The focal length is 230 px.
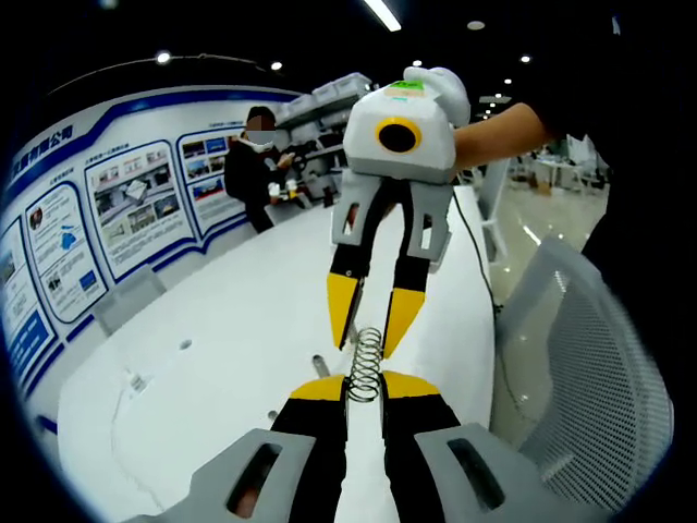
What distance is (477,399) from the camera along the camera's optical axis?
8.49 inches

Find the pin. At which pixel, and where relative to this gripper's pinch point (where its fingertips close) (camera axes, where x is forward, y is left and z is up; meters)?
[319, 366], offset (0.158, 0.050, -0.069)

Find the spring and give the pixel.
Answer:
[365, 366]

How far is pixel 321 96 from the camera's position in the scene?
207.9cm

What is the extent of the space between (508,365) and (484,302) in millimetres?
135

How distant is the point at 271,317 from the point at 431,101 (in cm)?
48.0

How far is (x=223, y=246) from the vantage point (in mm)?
2204

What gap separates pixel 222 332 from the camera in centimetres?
44.6

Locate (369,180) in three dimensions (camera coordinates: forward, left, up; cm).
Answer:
(16.3, -1.0, 6.4)

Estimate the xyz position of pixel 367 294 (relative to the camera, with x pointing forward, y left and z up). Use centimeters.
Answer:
(48.0, -2.4, -5.8)

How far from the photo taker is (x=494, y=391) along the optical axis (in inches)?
9.47

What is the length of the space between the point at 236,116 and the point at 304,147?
102.6 cm

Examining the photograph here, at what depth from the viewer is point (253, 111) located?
1.210m

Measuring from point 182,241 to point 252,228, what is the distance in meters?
0.917

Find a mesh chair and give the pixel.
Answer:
[576, 369]

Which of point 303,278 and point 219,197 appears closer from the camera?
point 303,278

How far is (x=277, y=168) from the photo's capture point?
4.860 ft

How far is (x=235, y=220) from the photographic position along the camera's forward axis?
2.312 meters

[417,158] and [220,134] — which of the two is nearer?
[417,158]

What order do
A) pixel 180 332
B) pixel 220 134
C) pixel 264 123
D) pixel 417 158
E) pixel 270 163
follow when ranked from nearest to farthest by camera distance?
pixel 417 158, pixel 180 332, pixel 264 123, pixel 270 163, pixel 220 134
